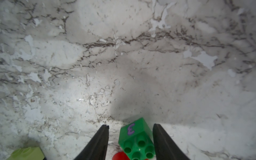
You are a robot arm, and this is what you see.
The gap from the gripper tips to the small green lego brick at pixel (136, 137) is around 0.5 inches.
